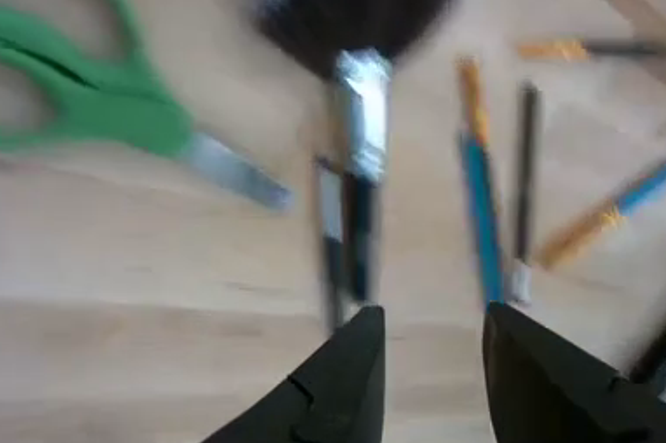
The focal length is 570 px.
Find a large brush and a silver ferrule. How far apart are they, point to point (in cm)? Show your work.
Large brush: at (353, 2), depth ≈ 17.6 cm
Silver ferrule: at (361, 65), depth ≈ 18.7 cm
Gap in the image plane ≈ 1.7 cm
Depth gap = 18.7 − 17.6 = 1.1 cm
Distance = √(gap in the image plane² + depth gap²) = √(1.7² + 1.1²) = 2.0 cm
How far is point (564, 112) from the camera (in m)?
0.27
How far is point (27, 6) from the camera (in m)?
0.14
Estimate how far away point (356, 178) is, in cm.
21.6
